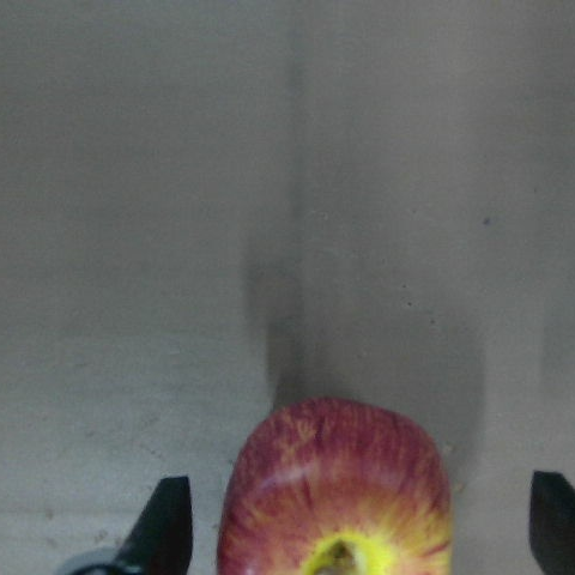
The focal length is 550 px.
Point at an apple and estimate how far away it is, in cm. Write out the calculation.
Location: (339, 490)
Endpoints: (229, 486), (448, 486)
Apparent span = 448 - 229 = 219 px
True span ≈ 5.5 cm
Depth = focal length · true span / apparent span = 550 · 5.5 / 219 = 13.8 cm
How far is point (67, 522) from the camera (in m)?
0.187
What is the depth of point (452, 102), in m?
0.176
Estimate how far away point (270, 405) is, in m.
0.184
